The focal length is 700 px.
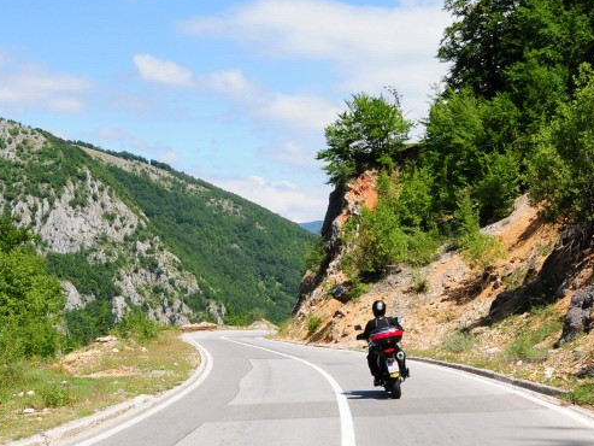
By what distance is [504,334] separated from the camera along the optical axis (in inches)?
904

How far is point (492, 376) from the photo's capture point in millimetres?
16791

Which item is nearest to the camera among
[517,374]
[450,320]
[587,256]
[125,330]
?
[517,374]

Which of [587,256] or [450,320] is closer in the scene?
[587,256]

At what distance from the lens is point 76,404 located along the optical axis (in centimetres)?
1271

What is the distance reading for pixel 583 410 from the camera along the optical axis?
11.2 meters

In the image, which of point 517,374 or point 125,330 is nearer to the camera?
point 517,374

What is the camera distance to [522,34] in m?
43.3

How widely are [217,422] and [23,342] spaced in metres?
24.4

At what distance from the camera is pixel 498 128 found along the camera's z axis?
41.4 m

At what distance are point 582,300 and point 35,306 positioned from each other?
29.9 metres

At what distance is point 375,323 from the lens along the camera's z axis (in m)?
14.1

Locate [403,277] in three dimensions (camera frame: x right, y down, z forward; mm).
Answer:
(5614, 2971, 38808)

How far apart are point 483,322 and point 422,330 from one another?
4103 mm

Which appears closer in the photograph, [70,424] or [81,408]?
[70,424]

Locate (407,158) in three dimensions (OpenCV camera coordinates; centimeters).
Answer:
(794, -473, 5244)

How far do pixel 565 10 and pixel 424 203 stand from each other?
13.7 m

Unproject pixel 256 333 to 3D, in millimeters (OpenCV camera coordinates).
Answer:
(-4083, 10605, 67157)

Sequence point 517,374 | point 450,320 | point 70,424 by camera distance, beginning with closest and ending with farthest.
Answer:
1. point 70,424
2. point 517,374
3. point 450,320

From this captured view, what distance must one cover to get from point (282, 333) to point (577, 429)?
150 ft

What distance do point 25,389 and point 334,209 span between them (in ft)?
143

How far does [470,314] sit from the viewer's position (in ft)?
96.0

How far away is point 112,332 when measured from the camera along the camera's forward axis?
4885 cm
